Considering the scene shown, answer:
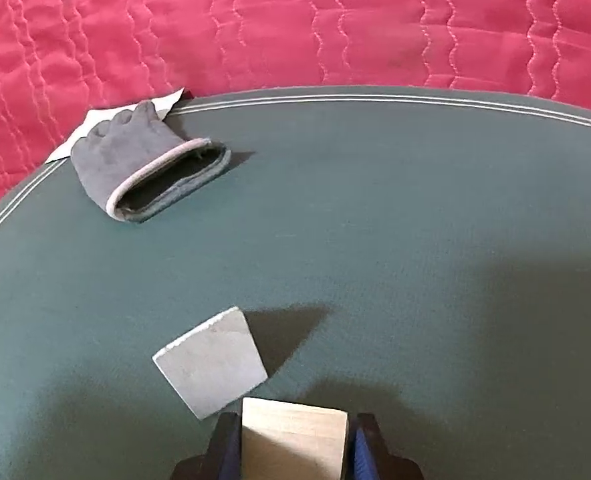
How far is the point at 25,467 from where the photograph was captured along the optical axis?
0.124 meters

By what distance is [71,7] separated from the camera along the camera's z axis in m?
0.394

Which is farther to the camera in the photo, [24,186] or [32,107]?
[32,107]

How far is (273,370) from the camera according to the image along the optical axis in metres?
0.147

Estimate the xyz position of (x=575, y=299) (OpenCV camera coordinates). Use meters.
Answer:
(0.121, 0.020, 0.148)

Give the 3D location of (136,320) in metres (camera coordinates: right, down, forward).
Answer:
(-0.074, 0.036, 0.180)

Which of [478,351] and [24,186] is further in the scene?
[24,186]

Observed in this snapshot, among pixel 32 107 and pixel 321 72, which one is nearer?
pixel 321 72

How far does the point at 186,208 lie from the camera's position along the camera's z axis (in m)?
0.247

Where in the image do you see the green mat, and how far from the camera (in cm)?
(527, 299), 15.2 cm

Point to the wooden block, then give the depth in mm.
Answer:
[293, 470], 99 mm

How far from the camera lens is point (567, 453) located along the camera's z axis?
10.0 cm

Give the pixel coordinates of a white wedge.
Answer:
(213,363)

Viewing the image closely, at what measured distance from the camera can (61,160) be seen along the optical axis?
388 mm

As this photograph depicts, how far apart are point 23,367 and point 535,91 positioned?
0.443m

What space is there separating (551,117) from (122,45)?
443 mm

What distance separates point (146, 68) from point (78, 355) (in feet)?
1.207

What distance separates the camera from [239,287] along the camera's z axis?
18.6 cm

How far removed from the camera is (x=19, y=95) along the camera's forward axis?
0.488 meters

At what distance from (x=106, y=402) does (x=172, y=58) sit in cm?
38.2
